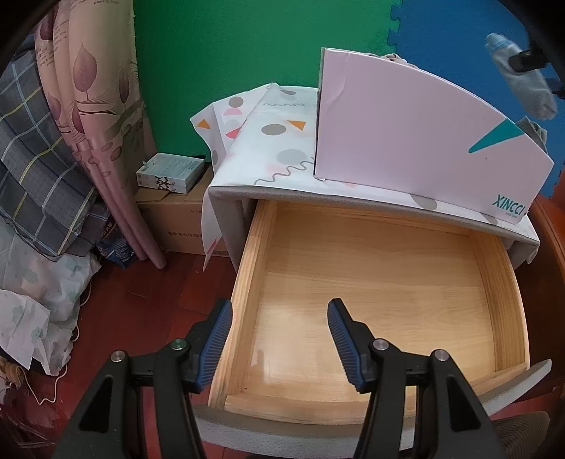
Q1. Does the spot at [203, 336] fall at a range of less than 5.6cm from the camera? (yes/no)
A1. No.

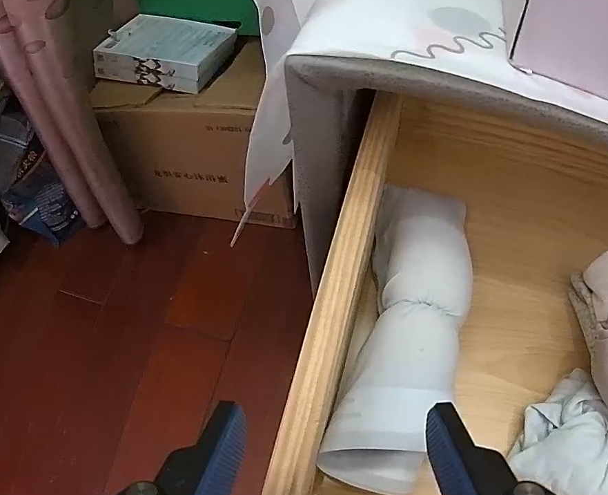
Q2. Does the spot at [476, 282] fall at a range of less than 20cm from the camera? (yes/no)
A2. No.

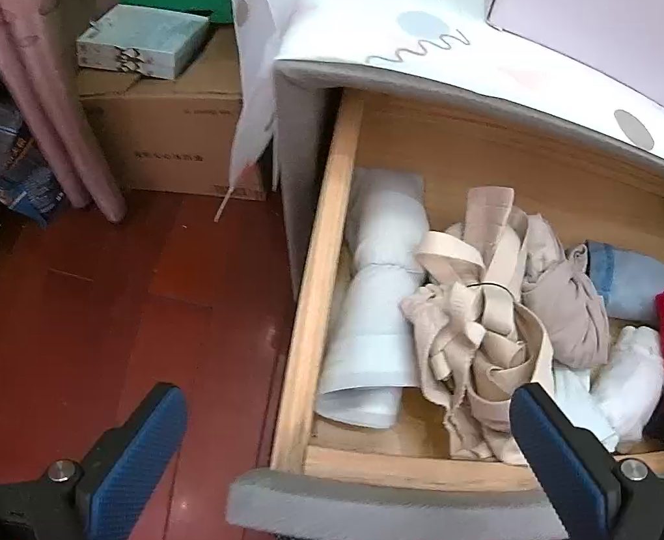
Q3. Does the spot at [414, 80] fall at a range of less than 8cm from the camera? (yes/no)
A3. No.

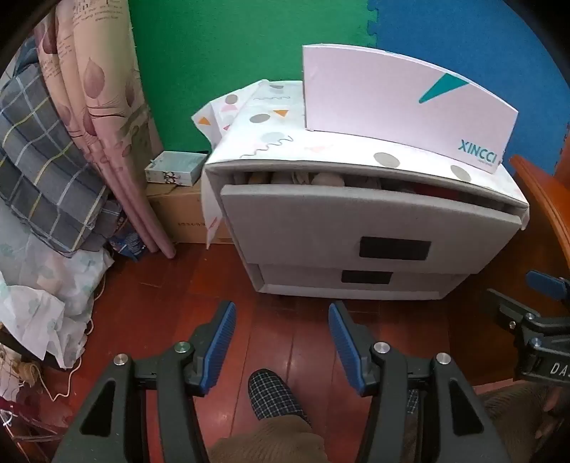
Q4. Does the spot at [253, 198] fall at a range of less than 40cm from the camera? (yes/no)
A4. Yes.

